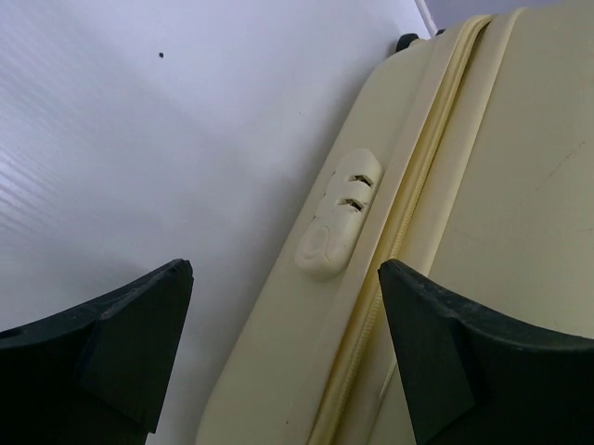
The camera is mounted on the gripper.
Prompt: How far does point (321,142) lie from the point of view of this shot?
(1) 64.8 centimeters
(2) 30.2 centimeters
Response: 2

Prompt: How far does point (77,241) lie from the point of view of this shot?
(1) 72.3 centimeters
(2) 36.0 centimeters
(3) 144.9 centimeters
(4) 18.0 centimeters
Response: 4

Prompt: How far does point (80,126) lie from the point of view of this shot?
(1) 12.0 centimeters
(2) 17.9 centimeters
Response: 2

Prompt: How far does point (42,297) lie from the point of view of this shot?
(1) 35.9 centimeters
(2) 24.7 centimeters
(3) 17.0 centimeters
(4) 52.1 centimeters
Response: 3

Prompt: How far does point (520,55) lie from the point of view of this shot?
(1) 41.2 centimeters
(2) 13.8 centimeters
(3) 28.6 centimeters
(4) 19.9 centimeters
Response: 4

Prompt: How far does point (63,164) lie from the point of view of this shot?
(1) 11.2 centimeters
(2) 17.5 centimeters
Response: 2

